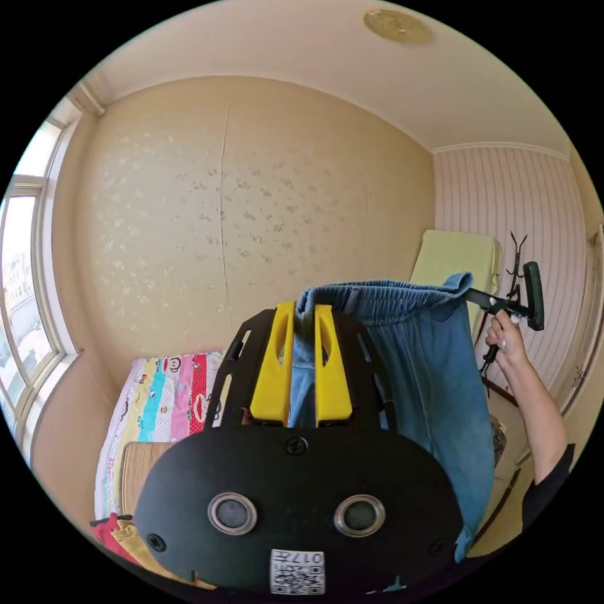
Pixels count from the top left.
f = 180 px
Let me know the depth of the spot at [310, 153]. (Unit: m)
1.134 m
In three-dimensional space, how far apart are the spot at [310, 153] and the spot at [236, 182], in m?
0.662 m
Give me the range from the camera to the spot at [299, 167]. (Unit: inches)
45.6 in
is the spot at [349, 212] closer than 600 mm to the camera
No
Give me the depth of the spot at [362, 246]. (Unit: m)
1.548 m
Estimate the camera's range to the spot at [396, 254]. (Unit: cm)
170.0 cm
